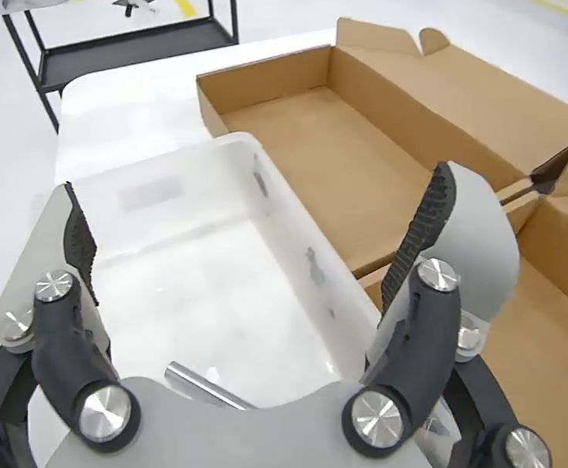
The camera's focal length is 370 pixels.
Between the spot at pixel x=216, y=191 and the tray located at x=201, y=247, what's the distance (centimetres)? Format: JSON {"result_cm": 6.6}
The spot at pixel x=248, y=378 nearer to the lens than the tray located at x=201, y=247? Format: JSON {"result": true}
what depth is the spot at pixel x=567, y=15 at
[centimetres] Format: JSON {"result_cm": 229.8}
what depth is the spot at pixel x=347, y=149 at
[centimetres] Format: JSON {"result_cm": 46.7}
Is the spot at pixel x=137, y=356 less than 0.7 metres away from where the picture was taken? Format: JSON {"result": true}
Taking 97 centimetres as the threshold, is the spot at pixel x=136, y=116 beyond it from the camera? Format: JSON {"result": false}
